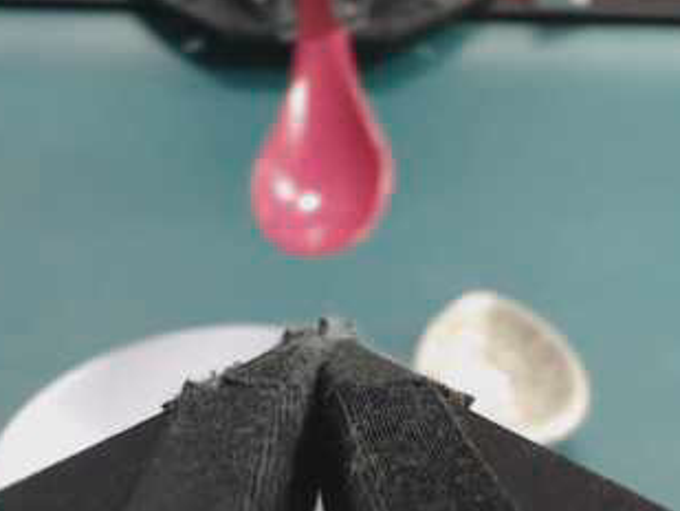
Quick one: pixel (172, 113) or pixel (461, 272), which is farther out from the camera? Answer: pixel (172, 113)
between pixel (210, 300) and pixel (615, 175) which is further from camera Answer: pixel (615, 175)
Depth comparison between pixel (520, 166) and pixel (615, 12): which is farther? Answer: pixel (615, 12)
What depth does the camera see pixel (183, 468) at? Answer: 7.6 cm
Using depth, how far is pixel (615, 12) from pixel (210, 300)? Answer: 33.2 cm
